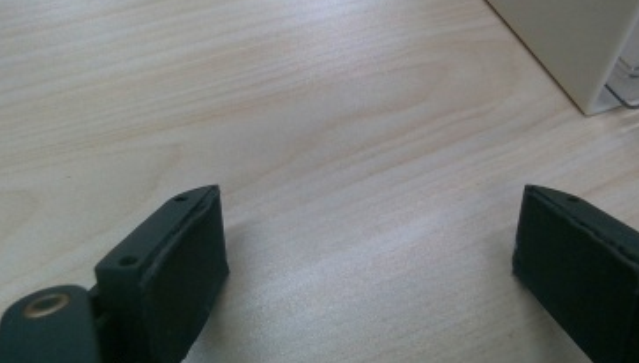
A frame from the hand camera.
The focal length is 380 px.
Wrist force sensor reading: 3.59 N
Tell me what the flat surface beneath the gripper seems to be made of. It seems to be made of light-coloured wood or a wood-grain laminate.
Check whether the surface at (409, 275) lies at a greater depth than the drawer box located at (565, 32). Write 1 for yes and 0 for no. 0
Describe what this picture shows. Two dark gripper fingers are held open over a pale wood-grain surface, with part of an off-white, box-like object in the top right corner.
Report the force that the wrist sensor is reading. The wrist sensor is reading a force of 3.59 N.
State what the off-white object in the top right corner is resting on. The off-white object is resting on the wood-grain surface.
